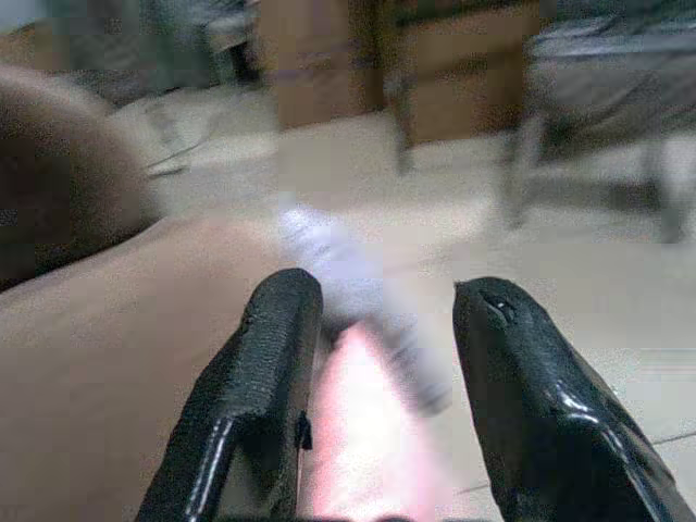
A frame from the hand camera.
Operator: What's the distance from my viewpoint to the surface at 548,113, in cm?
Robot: 96.0 centimeters
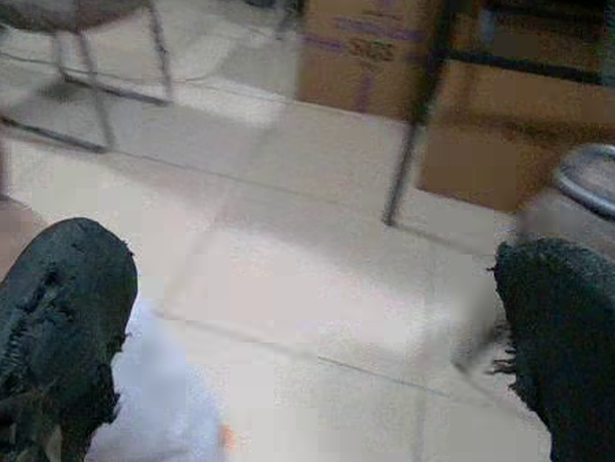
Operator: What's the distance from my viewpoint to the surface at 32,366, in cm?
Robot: 6.4 centimeters
